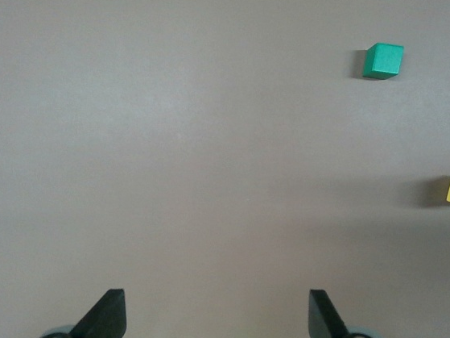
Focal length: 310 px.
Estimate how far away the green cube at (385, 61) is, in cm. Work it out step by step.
True size ≈ 6.1 cm
Edge pixels: (365, 58), (400, 64)
Apparent size = √((400 − 365)² + (64 − 58)²) = 36 px
Distance from the camera = focal length × true size / apparent size = 310 × 6.1 / 36 = 52.5 cm
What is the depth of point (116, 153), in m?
0.646
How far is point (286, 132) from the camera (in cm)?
63.0
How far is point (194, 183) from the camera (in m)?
0.653
